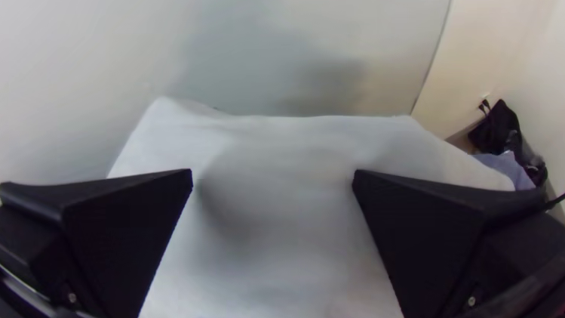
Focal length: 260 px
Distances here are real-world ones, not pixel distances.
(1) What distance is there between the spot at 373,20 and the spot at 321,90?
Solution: 16.0 centimeters or so.
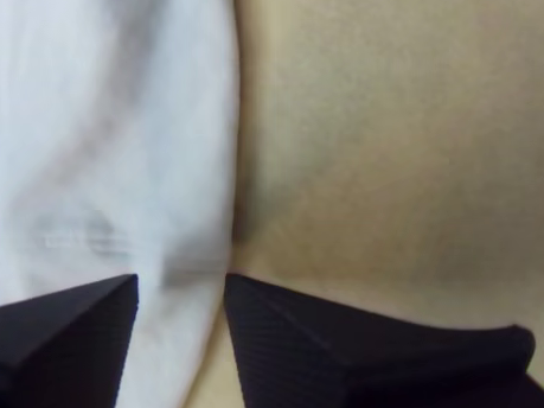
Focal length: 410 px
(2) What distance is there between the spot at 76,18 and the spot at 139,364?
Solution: 13.1 centimeters or so.
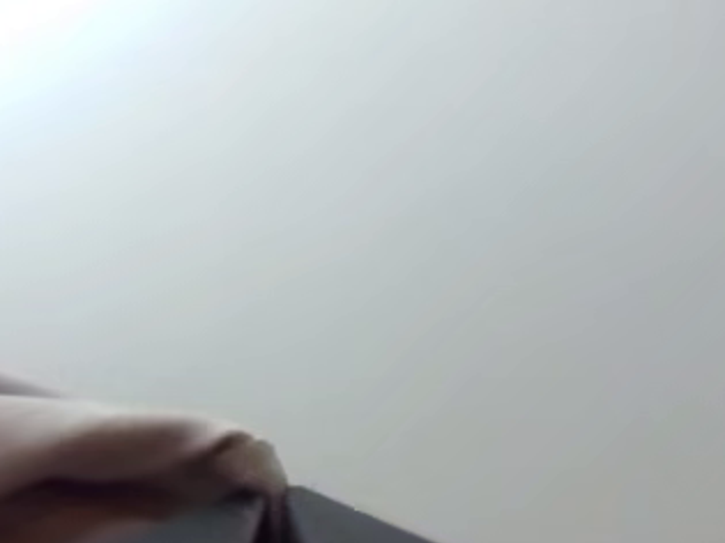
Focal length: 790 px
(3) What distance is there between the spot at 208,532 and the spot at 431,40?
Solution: 84.0 centimeters or so.
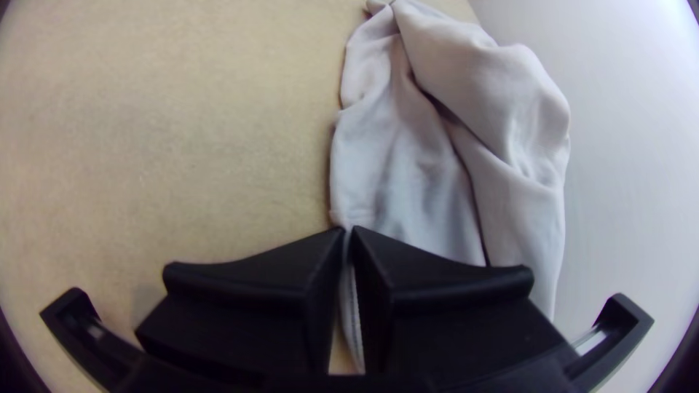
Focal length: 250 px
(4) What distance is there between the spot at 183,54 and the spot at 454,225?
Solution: 15.5 centimeters or so.
